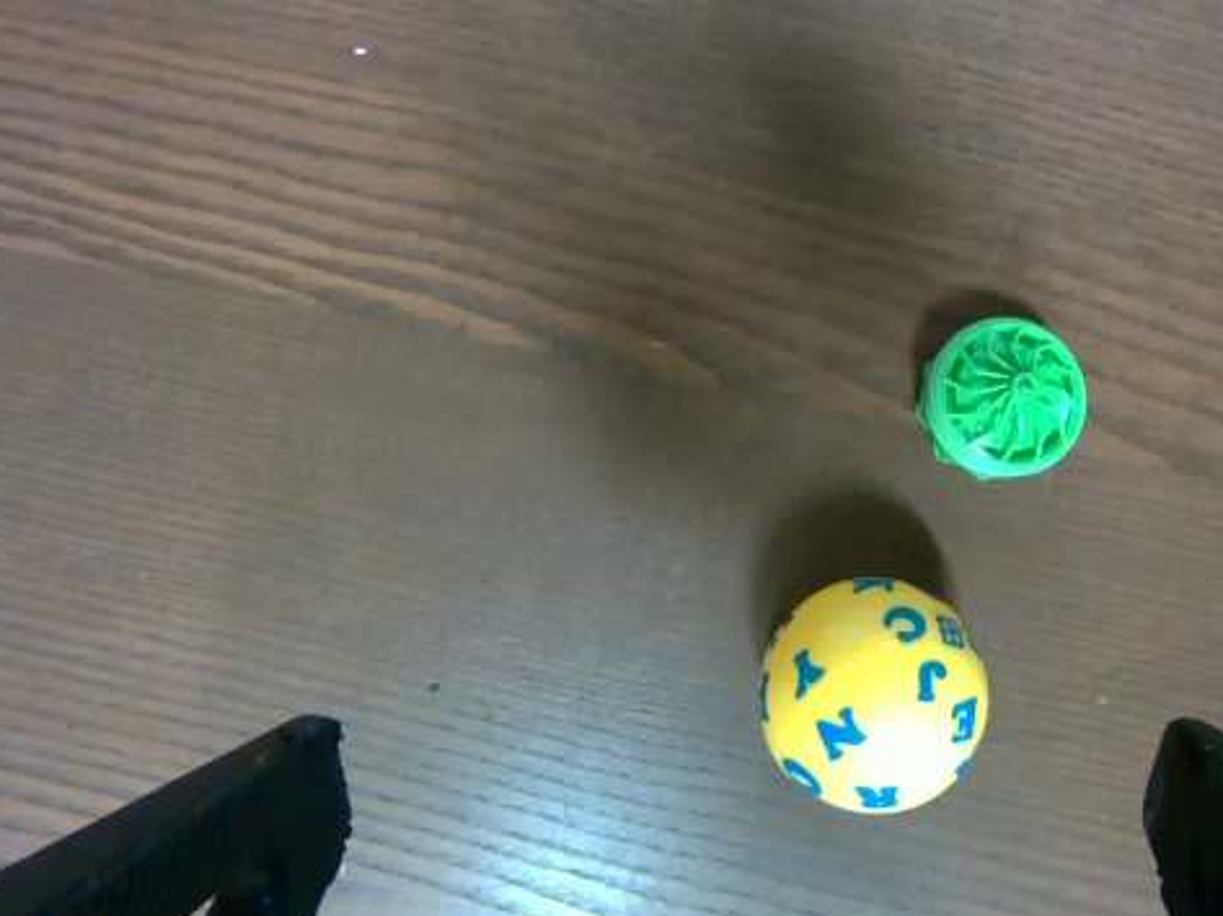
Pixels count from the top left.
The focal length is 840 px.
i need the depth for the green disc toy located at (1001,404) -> Approx. 26.4 centimeters.
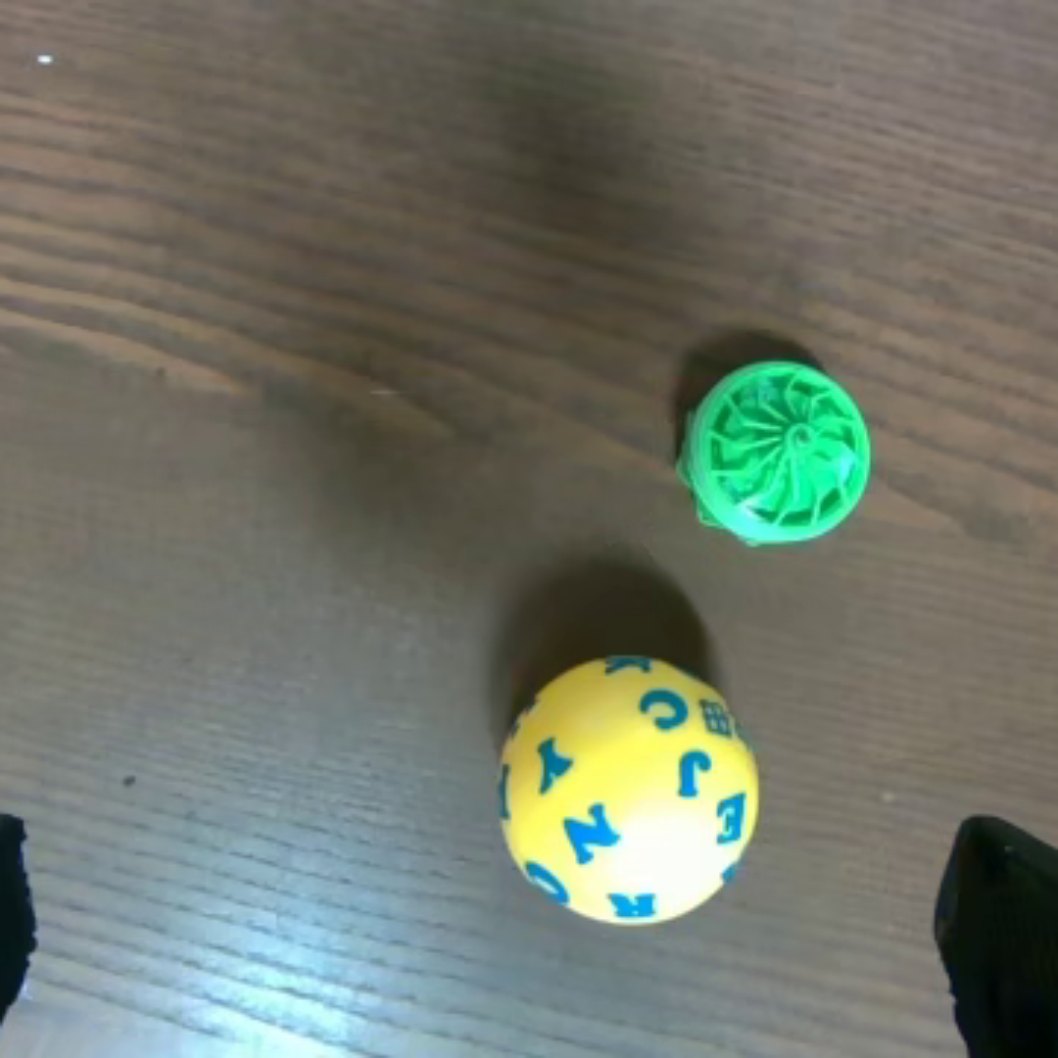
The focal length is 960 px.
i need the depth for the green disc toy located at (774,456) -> Approx. 26.4 centimeters.
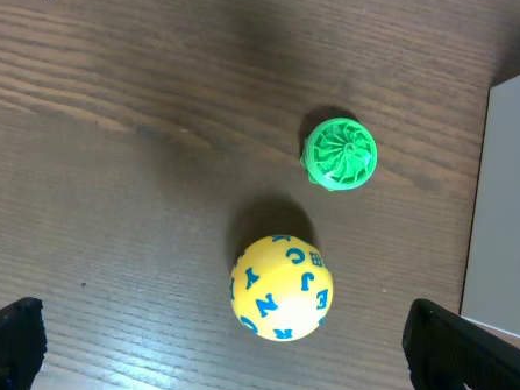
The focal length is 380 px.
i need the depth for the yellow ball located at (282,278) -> Approx. 21.9 centimeters.
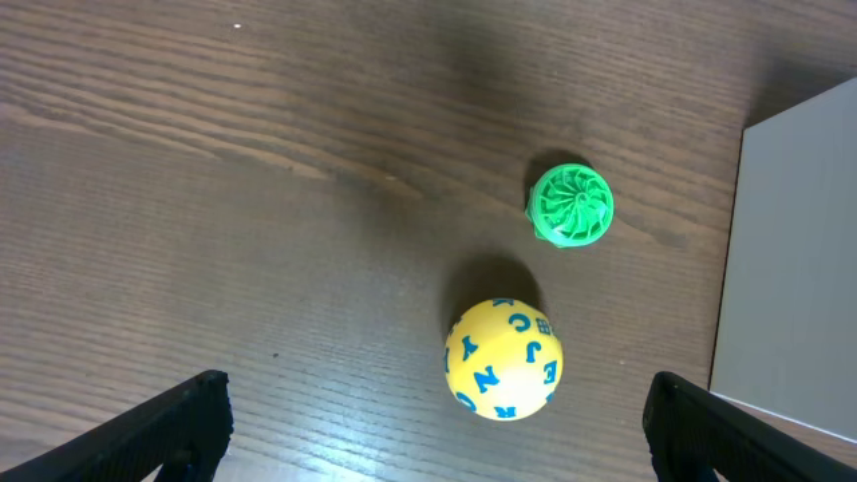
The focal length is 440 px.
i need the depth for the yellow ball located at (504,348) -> Approx. 21.9 centimeters.
